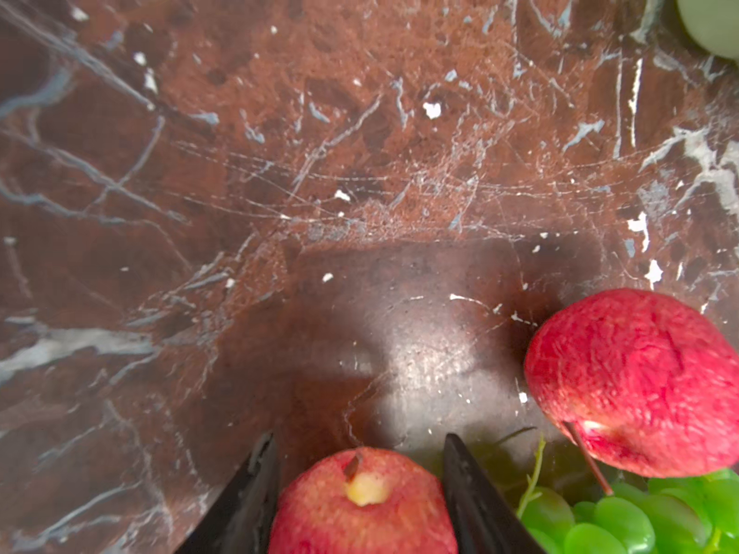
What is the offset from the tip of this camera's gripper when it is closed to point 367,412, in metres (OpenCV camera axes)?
(0.003, -0.004, 0.022)

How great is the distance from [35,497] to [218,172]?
105 millimetres

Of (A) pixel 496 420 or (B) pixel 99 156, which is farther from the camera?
(A) pixel 496 420

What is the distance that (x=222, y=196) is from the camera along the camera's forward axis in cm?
9.3

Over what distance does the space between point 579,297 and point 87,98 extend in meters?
0.183

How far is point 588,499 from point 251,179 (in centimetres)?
20.1

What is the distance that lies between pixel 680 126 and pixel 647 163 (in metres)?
0.022

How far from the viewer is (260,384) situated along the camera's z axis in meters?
0.104

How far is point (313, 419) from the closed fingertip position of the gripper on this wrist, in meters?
0.023

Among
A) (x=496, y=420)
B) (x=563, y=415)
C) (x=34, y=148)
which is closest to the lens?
(x=34, y=148)

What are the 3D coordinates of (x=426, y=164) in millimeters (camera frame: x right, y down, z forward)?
(20, -37, 110)

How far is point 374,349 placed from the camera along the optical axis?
0.113 m

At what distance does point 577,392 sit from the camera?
0.096m

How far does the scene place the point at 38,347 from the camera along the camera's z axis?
0.085 metres

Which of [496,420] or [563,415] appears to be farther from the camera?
[496,420]

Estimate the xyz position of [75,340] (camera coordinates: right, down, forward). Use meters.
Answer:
(-0.085, 0.017, 0.087)

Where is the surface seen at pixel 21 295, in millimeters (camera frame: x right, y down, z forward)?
(-95, 5, 83)

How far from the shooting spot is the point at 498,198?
12.0cm

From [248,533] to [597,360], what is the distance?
0.100 meters

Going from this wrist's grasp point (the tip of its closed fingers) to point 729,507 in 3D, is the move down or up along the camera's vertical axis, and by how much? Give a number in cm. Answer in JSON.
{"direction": "down", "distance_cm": 3.4}

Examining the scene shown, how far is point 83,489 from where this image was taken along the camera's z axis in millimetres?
93

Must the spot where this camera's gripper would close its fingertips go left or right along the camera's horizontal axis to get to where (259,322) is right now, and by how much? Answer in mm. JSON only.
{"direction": "left", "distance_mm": 33}

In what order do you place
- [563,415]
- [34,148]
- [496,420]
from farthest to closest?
[496,420] > [563,415] > [34,148]

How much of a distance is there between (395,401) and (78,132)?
0.125 metres

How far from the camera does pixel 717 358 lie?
3.35 inches

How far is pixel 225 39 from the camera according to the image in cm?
8.8
